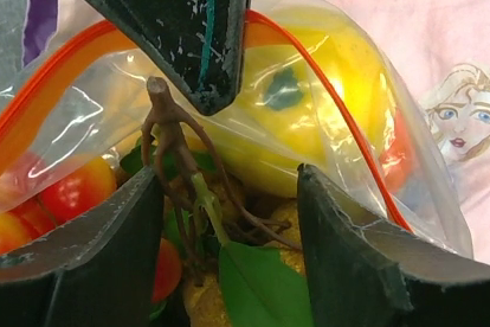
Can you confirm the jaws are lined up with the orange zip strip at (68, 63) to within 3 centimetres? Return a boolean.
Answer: false
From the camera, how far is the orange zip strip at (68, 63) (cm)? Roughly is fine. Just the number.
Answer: 13
